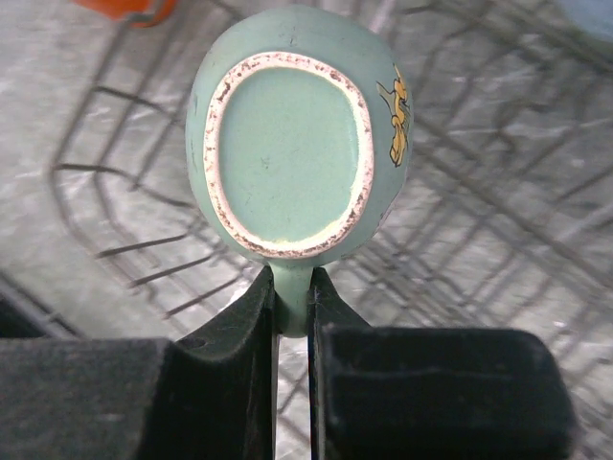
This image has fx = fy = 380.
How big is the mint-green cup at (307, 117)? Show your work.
True size ≈ 6.8 cm
Edges: (224, 239), (368, 30)
Size in the image = √((368 − 224)² + (239 − 30)²) = 254 px
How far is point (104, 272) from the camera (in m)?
0.358
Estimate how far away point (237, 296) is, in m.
0.320
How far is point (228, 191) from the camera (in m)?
0.092
